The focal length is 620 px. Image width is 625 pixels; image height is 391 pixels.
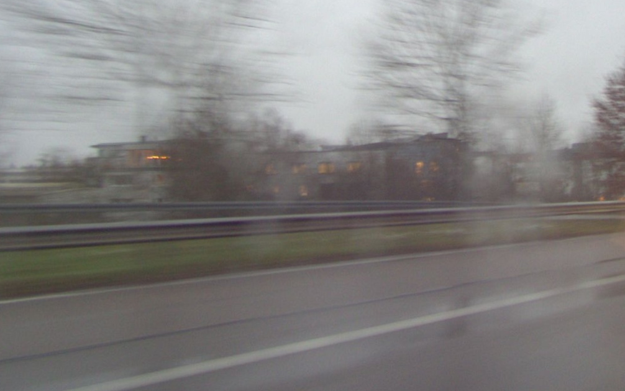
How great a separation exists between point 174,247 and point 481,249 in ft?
25.6

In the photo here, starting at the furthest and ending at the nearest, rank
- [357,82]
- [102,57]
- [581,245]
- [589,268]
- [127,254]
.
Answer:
[357,82] → [127,254] → [581,245] → [102,57] → [589,268]

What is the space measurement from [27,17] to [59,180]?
1831 cm

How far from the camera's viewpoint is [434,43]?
637 inches

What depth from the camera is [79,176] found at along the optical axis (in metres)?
27.6

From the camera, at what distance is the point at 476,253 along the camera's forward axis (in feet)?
36.6

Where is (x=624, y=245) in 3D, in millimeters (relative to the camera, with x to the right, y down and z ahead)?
(6370, 1002, 11975)

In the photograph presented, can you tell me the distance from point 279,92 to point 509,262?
623 centimetres

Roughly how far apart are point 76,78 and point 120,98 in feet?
3.57

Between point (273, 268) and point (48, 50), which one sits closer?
point (273, 268)

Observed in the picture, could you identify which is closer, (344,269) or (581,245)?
(344,269)

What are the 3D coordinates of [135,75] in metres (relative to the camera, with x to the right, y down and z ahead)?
(-3.21, -2.13, 11.79)

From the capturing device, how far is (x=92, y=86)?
11.3 meters

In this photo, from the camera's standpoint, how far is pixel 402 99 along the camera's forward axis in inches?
697

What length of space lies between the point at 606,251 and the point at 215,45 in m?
8.52

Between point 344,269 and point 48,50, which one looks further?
point 48,50

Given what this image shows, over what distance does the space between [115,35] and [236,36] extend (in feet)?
7.13

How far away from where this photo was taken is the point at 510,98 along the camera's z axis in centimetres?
1789

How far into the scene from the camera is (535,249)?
1162cm

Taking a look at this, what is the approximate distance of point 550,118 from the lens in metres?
48.4

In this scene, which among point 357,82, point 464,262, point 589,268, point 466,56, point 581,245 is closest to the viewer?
point 589,268

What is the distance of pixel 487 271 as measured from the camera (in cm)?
920

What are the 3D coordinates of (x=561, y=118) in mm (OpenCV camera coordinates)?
(20363, -6012, 48023)
